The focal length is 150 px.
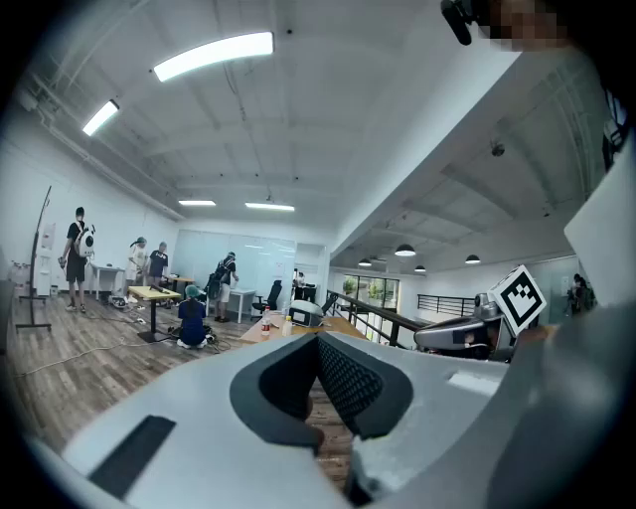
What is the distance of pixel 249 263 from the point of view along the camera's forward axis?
433.9cm

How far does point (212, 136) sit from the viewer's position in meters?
2.255

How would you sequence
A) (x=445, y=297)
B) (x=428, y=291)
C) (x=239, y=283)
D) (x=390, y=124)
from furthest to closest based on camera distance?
(x=428, y=291)
(x=445, y=297)
(x=239, y=283)
(x=390, y=124)

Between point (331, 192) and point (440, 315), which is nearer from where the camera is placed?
point (331, 192)

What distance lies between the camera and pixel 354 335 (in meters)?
1.281

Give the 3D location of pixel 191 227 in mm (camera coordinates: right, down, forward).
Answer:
(-4429, -1040, 4360)

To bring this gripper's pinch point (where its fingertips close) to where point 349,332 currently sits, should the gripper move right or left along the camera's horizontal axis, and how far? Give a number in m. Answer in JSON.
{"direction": "right", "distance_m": 0.307}

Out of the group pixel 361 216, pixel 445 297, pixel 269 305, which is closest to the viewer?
pixel 361 216

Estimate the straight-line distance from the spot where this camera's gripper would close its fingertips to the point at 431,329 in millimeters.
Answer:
173

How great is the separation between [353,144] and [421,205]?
8.748ft

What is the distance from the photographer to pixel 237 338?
236.8 cm

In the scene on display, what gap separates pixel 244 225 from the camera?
455.7 cm

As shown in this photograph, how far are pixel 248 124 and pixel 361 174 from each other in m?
2.276

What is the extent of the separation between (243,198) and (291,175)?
192.2 centimetres

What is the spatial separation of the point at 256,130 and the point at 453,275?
8598mm

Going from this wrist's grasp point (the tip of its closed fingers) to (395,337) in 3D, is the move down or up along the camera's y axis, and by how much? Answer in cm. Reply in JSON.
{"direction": "down", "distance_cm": 64.5}

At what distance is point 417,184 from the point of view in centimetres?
114.6

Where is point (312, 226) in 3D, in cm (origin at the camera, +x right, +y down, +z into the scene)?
(-13.8, -96.7, 471.6)

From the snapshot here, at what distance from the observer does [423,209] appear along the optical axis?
12.022 feet

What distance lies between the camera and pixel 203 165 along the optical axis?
307.1cm

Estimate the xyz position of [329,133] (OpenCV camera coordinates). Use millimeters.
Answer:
(229, -2243, 2290)

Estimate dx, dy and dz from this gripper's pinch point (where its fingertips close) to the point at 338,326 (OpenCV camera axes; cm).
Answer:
(22.4, 70.4, 142.0)

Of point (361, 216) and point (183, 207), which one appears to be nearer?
point (361, 216)

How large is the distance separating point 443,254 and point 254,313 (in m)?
8.043

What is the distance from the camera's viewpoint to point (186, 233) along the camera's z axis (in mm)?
4296

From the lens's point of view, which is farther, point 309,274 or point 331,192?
point 309,274

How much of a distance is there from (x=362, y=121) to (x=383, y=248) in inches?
221.49
